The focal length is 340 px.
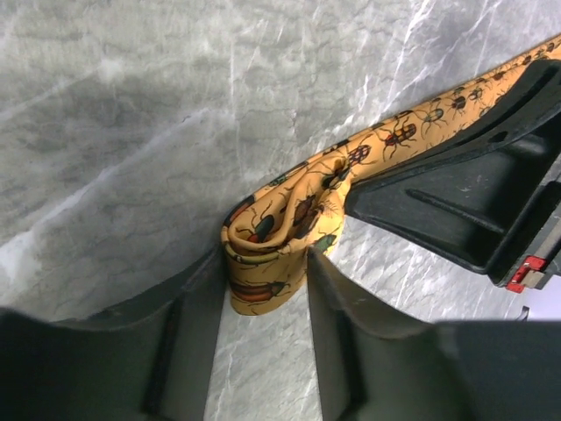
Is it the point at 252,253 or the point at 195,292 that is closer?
the point at 195,292

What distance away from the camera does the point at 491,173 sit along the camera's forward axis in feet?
0.52

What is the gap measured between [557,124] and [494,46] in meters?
0.20

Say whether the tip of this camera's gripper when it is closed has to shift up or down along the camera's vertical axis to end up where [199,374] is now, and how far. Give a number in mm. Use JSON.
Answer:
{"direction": "down", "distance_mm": 32}

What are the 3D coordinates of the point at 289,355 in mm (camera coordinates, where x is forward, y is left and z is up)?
(202, -6, -84)

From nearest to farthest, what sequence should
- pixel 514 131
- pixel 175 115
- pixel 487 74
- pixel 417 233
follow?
1. pixel 175 115
2. pixel 514 131
3. pixel 417 233
4. pixel 487 74

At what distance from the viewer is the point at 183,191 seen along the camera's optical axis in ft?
0.44

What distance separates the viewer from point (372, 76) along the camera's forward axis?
195mm

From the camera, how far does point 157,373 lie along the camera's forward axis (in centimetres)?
7.0

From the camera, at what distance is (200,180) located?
0.14 m

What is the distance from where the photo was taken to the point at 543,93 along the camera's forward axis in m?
0.15

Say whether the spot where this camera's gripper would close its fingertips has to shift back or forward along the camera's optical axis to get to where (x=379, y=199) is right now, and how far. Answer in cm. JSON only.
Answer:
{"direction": "forward", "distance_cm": 2.7}

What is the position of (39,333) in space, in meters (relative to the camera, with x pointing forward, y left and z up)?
(0.040, 0.028, -0.014)

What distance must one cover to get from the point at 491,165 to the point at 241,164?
0.379 ft

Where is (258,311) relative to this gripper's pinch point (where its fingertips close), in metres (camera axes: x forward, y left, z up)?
(0.001, 0.003, -0.026)

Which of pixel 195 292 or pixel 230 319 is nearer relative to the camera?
pixel 195 292

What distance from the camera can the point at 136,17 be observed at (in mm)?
111

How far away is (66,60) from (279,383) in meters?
0.19

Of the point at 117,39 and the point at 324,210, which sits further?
the point at 324,210

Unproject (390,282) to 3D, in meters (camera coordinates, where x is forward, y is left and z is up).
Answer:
(0.263, -0.085, -0.054)

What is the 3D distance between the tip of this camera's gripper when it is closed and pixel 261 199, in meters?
0.02

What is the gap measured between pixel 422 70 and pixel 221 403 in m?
0.24

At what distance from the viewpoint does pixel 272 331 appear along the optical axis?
0.19m

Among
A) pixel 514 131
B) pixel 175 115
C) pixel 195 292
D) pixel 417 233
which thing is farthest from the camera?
pixel 417 233

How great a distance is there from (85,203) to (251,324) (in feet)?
0.33

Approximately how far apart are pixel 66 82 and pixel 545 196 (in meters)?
0.19

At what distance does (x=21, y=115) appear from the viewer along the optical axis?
3.82 inches
